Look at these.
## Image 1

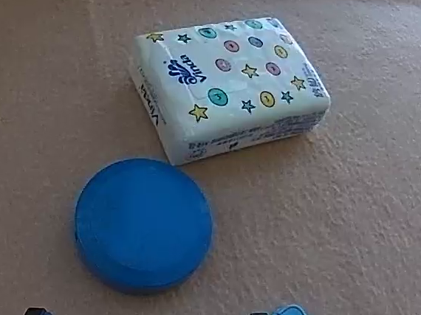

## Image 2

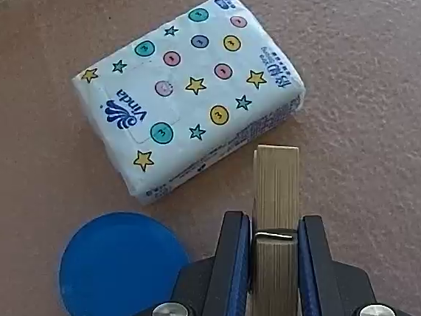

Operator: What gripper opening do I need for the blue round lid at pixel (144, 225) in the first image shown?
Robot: Looks like 5 cm.
